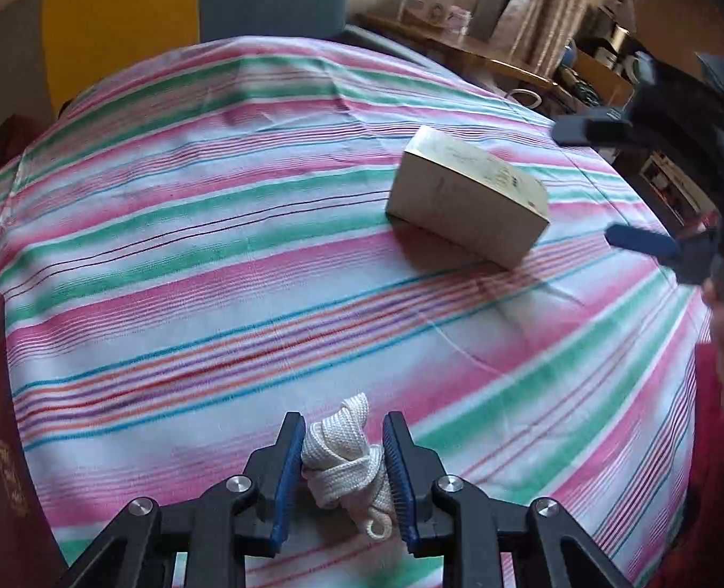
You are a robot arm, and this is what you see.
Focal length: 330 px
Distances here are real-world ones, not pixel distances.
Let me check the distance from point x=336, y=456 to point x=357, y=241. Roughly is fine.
13 cm
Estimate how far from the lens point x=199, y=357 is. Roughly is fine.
13 cm
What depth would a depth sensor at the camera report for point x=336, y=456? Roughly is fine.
10 cm
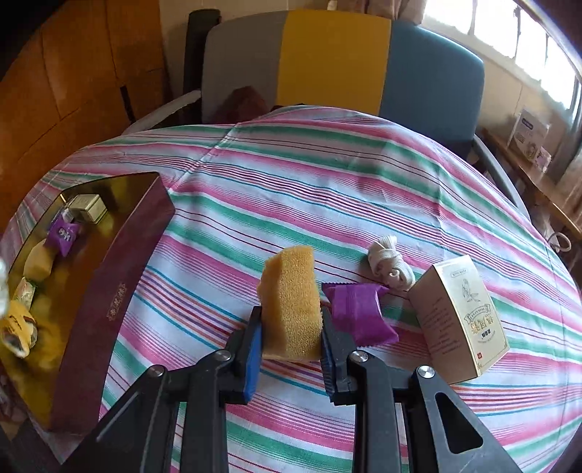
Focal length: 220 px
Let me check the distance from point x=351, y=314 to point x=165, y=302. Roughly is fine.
15 cm
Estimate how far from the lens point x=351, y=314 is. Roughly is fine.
14 cm
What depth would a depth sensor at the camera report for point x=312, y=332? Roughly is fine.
10 cm
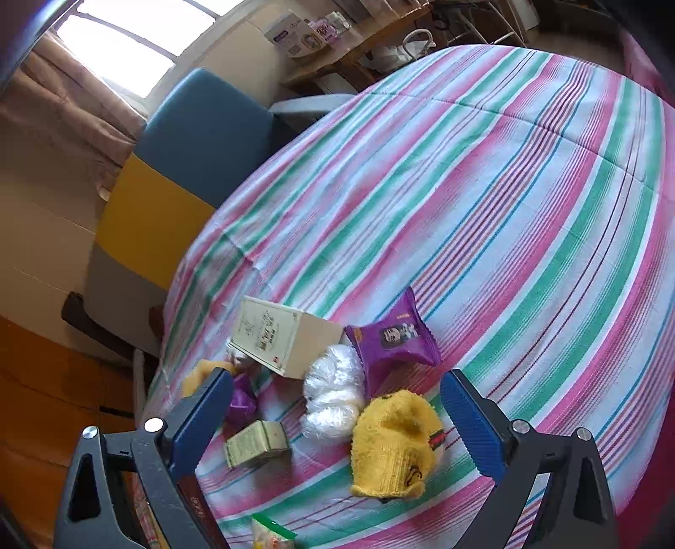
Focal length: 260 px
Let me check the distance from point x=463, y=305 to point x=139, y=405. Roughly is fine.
111 cm
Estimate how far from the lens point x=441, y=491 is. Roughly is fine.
12 cm
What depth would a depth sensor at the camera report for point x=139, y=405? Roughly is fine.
73 cm
